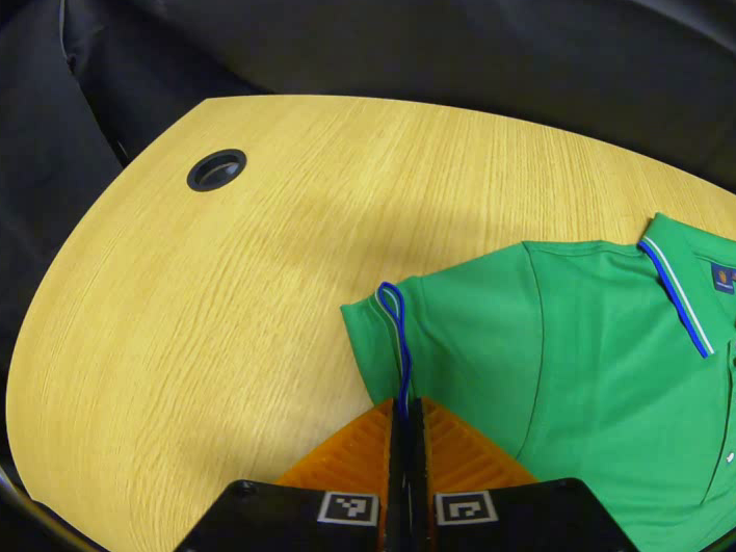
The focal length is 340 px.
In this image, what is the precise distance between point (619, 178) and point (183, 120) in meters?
0.451

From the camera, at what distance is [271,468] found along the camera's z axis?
0.419ft

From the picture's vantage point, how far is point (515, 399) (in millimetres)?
137

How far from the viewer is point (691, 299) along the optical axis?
13.9cm

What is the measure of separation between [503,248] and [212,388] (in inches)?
7.23

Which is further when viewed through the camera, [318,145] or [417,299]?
[318,145]

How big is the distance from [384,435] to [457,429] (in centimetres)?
2.8

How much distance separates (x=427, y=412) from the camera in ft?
0.420

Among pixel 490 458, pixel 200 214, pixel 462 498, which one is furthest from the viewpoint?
pixel 200 214

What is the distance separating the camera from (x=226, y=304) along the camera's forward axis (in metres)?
0.177

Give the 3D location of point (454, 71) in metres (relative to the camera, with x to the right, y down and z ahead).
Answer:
(0.071, -0.210, 0.240)

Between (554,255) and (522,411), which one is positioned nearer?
(522,411)

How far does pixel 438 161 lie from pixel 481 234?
0.079 meters

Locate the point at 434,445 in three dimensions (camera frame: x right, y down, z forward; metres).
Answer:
(0.021, 0.067, 0.101)

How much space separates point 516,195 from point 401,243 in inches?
3.66

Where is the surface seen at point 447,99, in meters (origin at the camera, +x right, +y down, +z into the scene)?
(0.071, -0.193, 0.271)

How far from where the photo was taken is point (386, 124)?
259 mm

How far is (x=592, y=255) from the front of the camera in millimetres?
173

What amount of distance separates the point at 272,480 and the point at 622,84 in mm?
416

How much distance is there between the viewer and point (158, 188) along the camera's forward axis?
23.7 centimetres

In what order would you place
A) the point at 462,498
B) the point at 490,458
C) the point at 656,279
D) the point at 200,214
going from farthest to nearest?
1. the point at 200,214
2. the point at 656,279
3. the point at 490,458
4. the point at 462,498

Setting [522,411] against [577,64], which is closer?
[522,411]

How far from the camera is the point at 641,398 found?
12.1cm
